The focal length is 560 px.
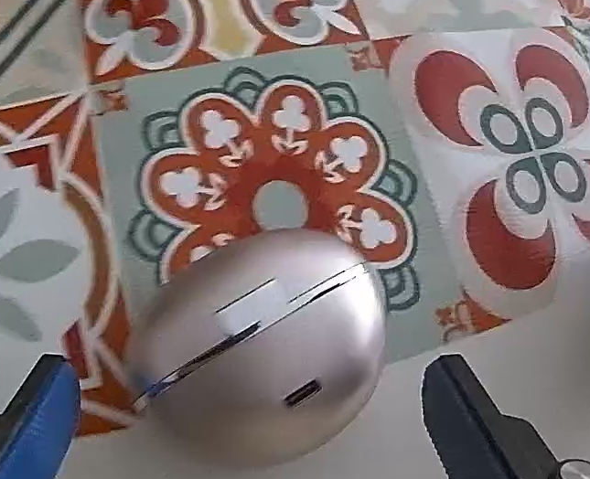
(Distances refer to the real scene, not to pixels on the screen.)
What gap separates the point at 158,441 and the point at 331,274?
6.3cm

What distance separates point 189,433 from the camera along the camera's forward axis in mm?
116

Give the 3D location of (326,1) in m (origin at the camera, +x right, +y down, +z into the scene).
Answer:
(0.012, -0.082, 0.181)

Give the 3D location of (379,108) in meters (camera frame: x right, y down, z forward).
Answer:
(0.027, -0.041, 0.173)

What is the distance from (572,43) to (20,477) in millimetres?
232

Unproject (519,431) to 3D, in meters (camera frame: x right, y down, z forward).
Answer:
(0.038, 0.032, 0.086)

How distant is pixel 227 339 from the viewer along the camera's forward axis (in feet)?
0.385

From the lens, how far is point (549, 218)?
0.573 ft

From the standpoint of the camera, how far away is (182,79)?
16.3 centimetres

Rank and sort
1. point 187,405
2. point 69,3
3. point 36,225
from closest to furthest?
point 187,405 → point 36,225 → point 69,3

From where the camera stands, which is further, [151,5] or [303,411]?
[151,5]

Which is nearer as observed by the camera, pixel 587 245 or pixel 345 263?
pixel 345 263

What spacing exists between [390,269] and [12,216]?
0.108 metres

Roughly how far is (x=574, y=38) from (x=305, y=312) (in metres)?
0.170

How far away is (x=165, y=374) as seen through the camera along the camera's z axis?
0.386 feet

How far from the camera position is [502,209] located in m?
0.172

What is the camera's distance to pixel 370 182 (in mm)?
166

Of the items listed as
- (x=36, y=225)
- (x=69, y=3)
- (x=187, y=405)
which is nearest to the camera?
(x=187, y=405)

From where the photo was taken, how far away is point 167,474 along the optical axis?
0.440ft

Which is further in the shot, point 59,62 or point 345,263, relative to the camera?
point 59,62

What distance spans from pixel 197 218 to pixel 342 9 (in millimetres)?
90

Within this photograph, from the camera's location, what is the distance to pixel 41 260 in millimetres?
142

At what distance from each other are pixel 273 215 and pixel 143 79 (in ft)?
0.189
